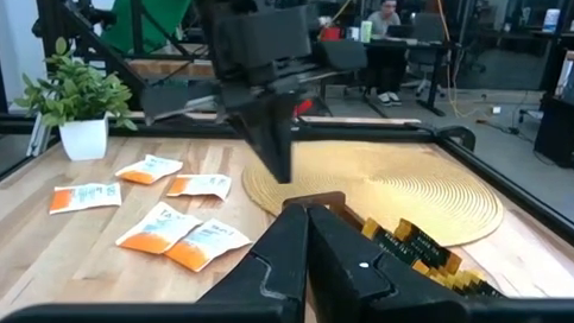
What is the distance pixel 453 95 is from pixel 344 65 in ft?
14.656

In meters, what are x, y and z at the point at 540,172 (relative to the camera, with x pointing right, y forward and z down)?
(1.876, 2.885, 0.084)

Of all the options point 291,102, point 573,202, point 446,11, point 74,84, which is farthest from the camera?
point 446,11

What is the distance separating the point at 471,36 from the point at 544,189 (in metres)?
2.262

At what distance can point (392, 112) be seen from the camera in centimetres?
386.9

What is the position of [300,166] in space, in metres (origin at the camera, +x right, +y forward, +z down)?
(0.020, 0.611, 0.008)

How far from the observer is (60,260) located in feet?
1.169

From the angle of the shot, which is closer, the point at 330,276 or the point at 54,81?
the point at 330,276

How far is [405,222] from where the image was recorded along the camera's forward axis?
324mm

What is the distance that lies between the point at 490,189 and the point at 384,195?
168mm

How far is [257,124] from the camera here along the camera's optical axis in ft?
1.028

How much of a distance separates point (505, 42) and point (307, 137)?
4219 millimetres

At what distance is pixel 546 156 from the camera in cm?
319.5

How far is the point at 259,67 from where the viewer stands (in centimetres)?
28.4

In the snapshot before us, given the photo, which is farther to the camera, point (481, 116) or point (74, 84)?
point (481, 116)

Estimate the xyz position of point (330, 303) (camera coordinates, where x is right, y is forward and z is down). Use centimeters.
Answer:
(0.9, 7.8, 2.9)

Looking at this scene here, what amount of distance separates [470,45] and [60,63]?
4.515 m

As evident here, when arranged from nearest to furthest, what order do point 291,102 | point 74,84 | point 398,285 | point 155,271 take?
point 398,285 < point 291,102 < point 155,271 < point 74,84

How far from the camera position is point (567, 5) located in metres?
3.590

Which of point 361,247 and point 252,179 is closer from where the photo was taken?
point 361,247

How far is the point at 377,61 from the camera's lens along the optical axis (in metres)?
3.976

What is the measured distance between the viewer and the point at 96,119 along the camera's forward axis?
55.8 centimetres

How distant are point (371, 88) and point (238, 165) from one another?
12.113 ft
